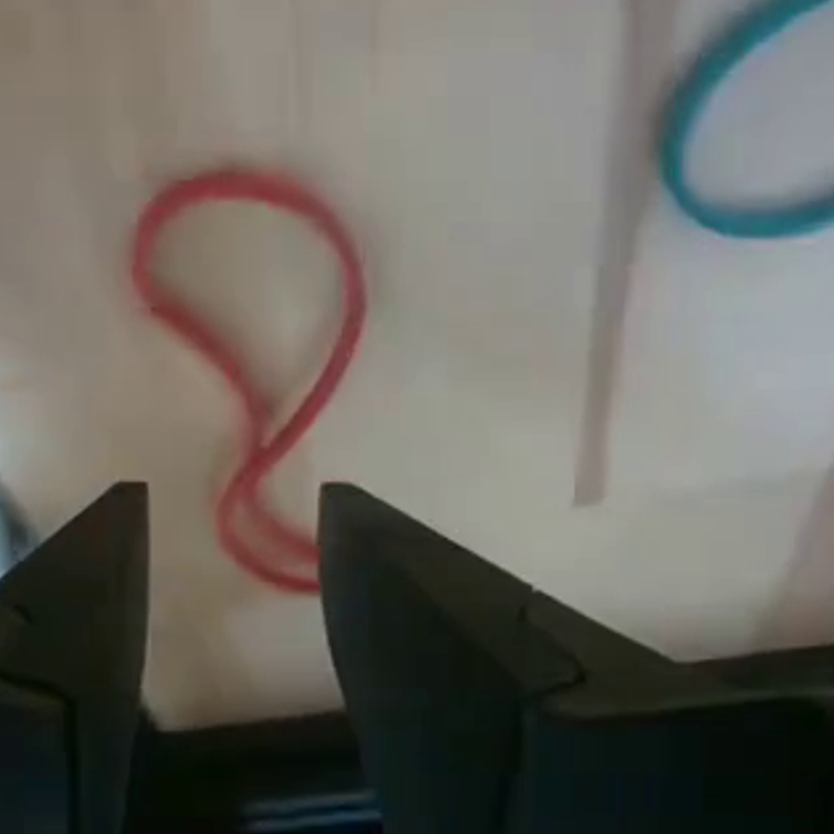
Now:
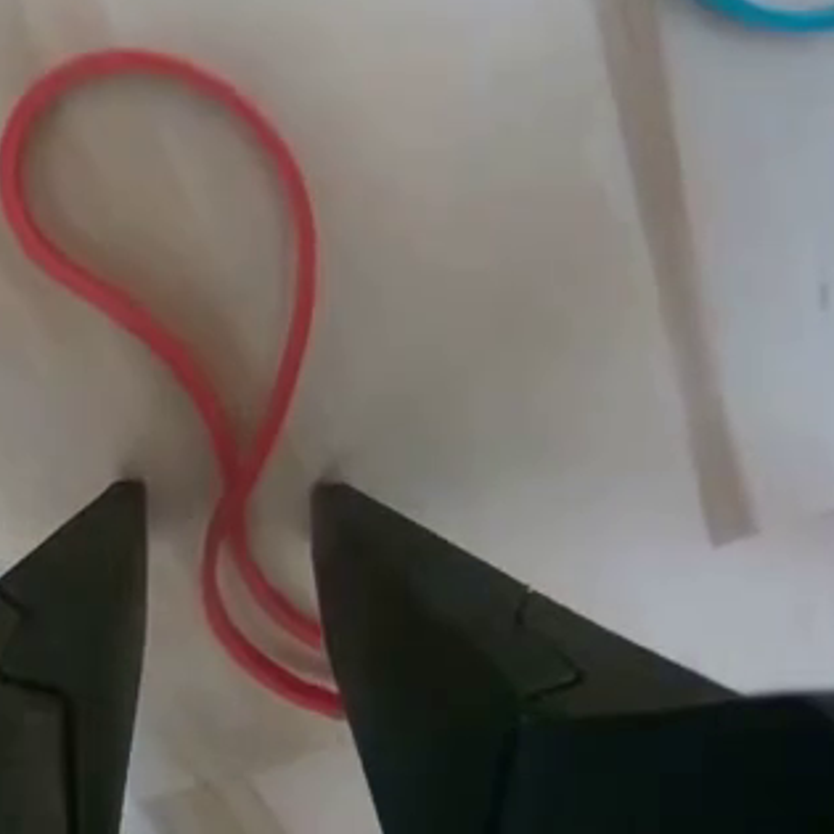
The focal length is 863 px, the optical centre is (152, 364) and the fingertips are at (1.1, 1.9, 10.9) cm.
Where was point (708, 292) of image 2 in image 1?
[623, 374]
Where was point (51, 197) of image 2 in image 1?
[167, 264]
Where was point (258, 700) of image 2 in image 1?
[245, 581]
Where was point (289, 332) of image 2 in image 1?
[325, 368]
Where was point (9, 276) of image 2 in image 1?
[118, 309]
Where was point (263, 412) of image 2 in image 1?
[292, 416]
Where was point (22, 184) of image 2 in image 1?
[145, 254]
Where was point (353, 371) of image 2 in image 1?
[363, 397]
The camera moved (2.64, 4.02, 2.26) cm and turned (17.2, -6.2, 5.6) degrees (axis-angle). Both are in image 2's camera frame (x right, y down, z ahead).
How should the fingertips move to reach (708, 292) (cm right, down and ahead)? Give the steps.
In image 1: (623, 374)
Lens distortion: small
Without the rotation = (623, 374) rotated by (-17.2, 6.2, -5.6) degrees = (789, 594)
Shift in y = 594 - 292 = 302 px
Pixels from centre = 594 - 364 = 230 px
Depth = (focal length * move down - pixels from centre * move ahead) / shift = (863 * 4.02 - 230 * 2.26) / 302 = (3469.26 - 519.8) / 302 = 2949.46 / 302 = 9.8 cm
Right of the camera = (x - centre x) * depth / focal length = (708 - 152) * 9.8 / 863 = 6.3 cm
Down from the camera = (y - centre y) * depth / focal length = (292 - 364) * 9.8 / 863 = -0.8 cm
Offset = (right, down, depth) - fingertips = (6.3, -0.8, 9.8) - (1.1, 1.9, 10.9) = (5.2, -2.7, -1.1) cm
If I closed now, would that point be between the fingertips? no
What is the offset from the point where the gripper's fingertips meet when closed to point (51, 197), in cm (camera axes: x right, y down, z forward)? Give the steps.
In image 1: (167, 264)
Lens distortion: small
Without the rotation = (167, 264) rotated by (-17.2, 6.2, -5.6) degrees = (265, 520)
Shift in y = 520 - 197 = 323 px
Pixels from centre = 520 - 364 = 156 px
Depth = (focal length * move down - pixels from centre * move ahead) / shift = (863 * 4.02 - 156 * 2.26) / 323 = (3469.26 - 352.56) / 323 = 3116.7 / 323 = 9.6 cm
Right of the camera = (x - centre x) * depth / focal length = (51 - 152) * 9.6 / 863 = -1.1 cm
Down from the camera = (y - centre y) * depth / focal length = (197 - 364) * 9.6 / 863 = -1.9 cm
Offset = (right, down, depth) - fingertips = (-1.1, -1.9, 9.6) - (1.1, 1.9, 10.9) = (-2.2, -3.8, -1.3) cm
If I closed now, would that point be between the fingertips? no
